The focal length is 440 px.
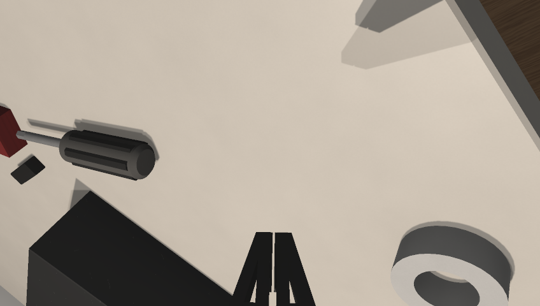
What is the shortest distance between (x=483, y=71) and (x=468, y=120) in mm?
23

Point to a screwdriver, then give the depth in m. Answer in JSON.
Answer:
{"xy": [100, 152], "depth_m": 0.290}

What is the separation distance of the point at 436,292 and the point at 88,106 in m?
0.248

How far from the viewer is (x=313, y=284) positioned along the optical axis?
315mm

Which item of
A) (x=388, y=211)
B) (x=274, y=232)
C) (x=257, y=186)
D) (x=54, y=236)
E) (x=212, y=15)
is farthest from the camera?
(x=54, y=236)

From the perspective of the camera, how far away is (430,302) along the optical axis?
23.9 cm

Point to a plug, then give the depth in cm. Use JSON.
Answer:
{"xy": [27, 170], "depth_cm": 38.3}

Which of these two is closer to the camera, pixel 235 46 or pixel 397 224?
pixel 235 46

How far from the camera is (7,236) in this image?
56.4 centimetres

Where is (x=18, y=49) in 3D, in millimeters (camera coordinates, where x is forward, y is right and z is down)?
(295, -168, -69)

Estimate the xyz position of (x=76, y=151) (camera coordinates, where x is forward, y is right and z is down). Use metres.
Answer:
(0.299, -0.131, -0.001)

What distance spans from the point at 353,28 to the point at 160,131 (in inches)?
5.91

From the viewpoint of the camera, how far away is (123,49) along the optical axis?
0.820 ft

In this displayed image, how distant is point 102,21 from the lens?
0.243 meters

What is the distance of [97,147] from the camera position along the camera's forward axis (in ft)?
0.959

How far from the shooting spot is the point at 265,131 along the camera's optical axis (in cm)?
24.0

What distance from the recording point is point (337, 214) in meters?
0.257

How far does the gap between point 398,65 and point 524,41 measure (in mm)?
747

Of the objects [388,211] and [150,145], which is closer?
[388,211]
